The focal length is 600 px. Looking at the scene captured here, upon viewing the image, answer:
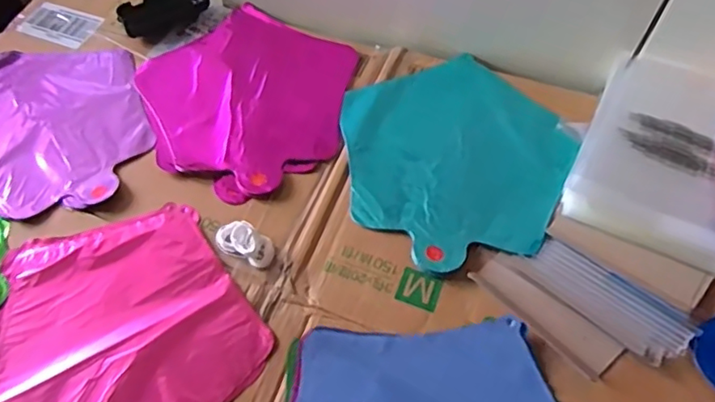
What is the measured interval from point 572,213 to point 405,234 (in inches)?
5.72

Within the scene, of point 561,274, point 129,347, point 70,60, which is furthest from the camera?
point 70,60

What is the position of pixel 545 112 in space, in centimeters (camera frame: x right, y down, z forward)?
(18.7, -9.2, 65.1)

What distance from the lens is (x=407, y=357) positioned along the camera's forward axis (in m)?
0.47

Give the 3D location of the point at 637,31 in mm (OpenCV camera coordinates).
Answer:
(280, -175, 667)

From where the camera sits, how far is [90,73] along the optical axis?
0.65 meters

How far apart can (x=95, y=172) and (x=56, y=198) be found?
46mm

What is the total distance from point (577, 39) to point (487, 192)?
0.23m

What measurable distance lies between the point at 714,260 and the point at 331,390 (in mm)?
327

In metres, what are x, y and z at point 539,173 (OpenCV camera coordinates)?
(0.164, -0.026, 0.594)

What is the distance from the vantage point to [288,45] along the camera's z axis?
0.69 metres

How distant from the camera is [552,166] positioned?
0.60 m

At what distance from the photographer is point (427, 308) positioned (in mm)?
513

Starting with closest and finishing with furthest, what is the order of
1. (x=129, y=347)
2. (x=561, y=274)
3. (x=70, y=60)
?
1. (x=129, y=347)
2. (x=561, y=274)
3. (x=70, y=60)

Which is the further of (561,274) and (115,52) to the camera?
(115,52)

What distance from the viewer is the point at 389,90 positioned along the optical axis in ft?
2.16

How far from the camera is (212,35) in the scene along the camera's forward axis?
0.71 meters

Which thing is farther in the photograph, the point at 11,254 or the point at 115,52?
the point at 115,52

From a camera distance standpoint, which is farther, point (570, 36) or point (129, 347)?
point (570, 36)

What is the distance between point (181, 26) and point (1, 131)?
9.83 inches

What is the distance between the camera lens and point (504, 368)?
47.7cm

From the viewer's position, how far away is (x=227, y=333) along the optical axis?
48.8cm

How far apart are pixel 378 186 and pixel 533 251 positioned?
0.14 m
